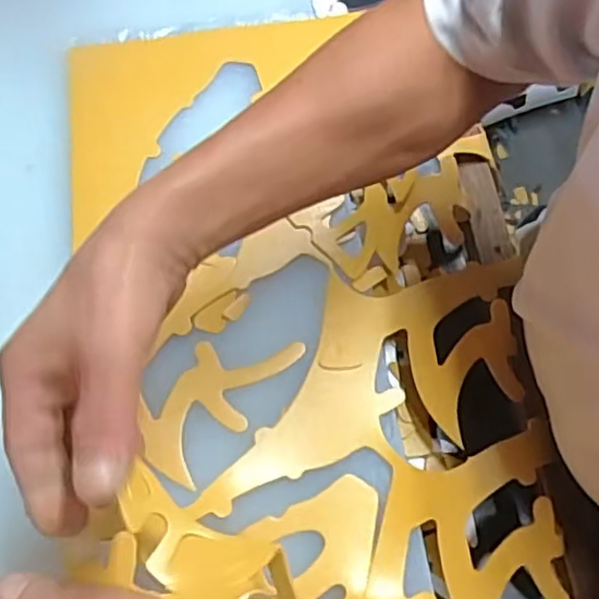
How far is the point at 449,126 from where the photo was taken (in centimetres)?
37.6

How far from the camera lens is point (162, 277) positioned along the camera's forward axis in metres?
0.340

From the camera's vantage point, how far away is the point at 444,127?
376mm

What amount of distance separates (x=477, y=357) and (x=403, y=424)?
8.1 centimetres

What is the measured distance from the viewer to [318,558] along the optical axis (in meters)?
0.466

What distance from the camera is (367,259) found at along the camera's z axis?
1.766 feet

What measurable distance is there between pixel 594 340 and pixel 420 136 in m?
0.142

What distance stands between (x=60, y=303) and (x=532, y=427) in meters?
0.321

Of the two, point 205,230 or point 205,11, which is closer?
point 205,230

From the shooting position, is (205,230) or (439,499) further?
(439,499)

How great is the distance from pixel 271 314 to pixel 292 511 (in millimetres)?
144

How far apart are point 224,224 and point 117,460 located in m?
0.128

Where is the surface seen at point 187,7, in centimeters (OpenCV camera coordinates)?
(-10.7, -28.0, 64.7)

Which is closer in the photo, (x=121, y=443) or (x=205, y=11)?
(x=121, y=443)

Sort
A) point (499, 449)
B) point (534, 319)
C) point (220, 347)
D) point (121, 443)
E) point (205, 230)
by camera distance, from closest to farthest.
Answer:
point (121, 443) < point (205, 230) < point (534, 319) < point (499, 449) < point (220, 347)

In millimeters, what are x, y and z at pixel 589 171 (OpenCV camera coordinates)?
(139, -61, 318)

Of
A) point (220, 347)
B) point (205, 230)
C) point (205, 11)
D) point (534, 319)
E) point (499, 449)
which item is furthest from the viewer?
point (205, 11)

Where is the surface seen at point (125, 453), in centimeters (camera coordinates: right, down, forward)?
(-7.5, 6.6, 30.3)

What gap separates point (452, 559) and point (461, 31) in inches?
13.05

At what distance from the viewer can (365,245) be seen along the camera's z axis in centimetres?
54.1

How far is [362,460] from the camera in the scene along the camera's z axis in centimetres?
49.0

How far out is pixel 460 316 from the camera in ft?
1.677

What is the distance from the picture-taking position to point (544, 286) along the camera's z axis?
39.5cm
